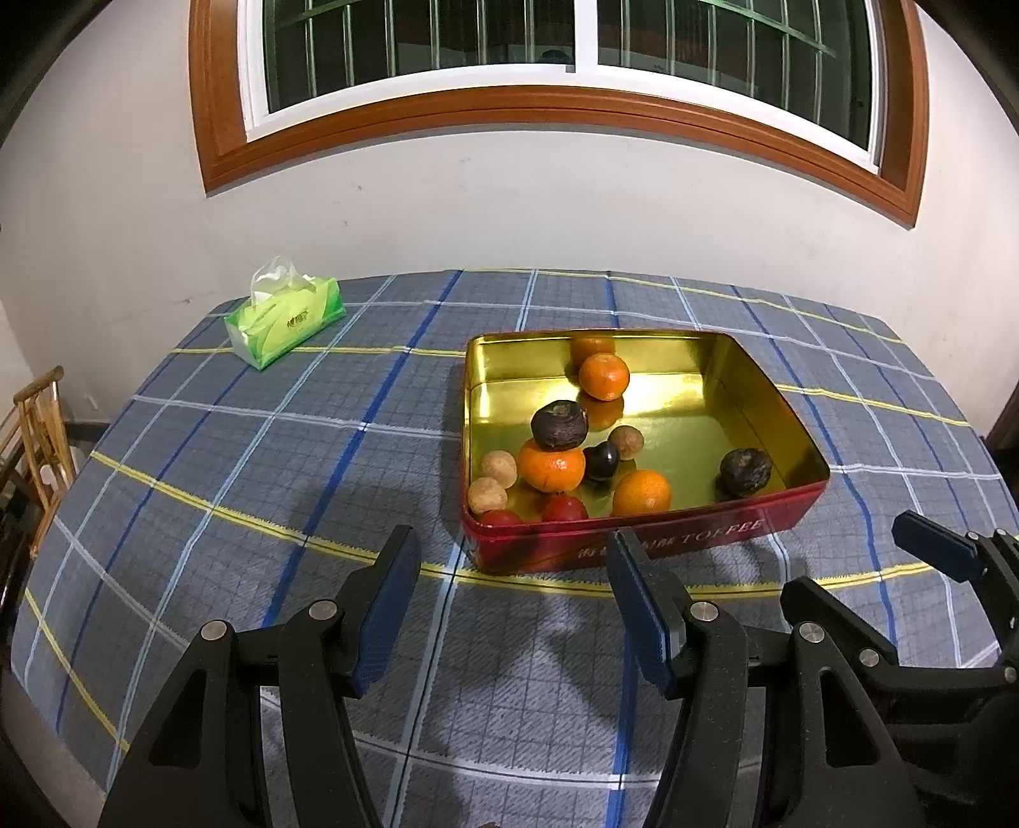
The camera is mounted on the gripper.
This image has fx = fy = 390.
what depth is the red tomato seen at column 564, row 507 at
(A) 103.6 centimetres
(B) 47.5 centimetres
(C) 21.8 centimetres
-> C
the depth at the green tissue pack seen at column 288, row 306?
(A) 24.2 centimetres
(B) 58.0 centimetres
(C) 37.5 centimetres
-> C
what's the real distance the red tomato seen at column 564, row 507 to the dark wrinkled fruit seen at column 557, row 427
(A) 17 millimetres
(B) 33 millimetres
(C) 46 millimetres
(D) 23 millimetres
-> C
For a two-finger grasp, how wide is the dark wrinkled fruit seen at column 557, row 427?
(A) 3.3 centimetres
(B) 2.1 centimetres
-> A
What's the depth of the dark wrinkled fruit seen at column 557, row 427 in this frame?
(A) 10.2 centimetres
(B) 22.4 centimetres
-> B
